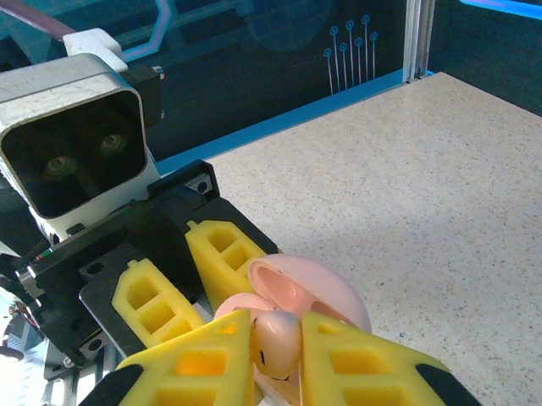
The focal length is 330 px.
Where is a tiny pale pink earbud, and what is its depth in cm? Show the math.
Location: (275, 334)
Opposite edges: (276, 310), (276, 378)
Size in the image = 378 - 310 = 68 px
Actual size ≈ 1.8 cm
Depth = focal length * actual size / size in the image = 330 * 1.8 / 68 = 8.7 cm
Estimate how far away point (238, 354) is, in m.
0.067
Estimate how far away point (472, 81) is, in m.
0.665
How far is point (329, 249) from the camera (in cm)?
45.3
